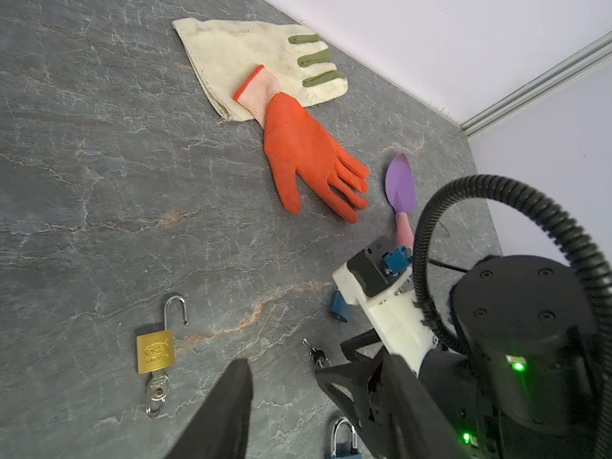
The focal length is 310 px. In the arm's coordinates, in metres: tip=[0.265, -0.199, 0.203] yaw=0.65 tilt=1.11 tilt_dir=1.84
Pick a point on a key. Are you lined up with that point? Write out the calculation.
Key: pixel (158, 387)
Where the gripper would land if it went straight down: (152, 386)
Gap right in the image ≈ 0.004 m
Gap up in the image ≈ -0.001 m
Image right, in the arm's axes = (cos(yaw), sin(yaw)) = (cos(0.65), sin(0.65)) = (0.796, 0.605)
Image up, in the arm's axes = (-sin(yaw), cos(yaw)) = (-0.605, 0.796)
Move = gap right × image right + gap up × image up = 0.004 × (0.796, 0.605) + (-0.001) × (-0.605, 0.796) = (0.004, 0.002) m
Goal = tip + move = (0.265, -0.199) + (0.004, 0.002) = (0.269, -0.197) m
Length of the move = √(0.004² + 0.002²) = 0.004 m
Lined up (within 0.02 m)? 0.004 < 0.02, so yes
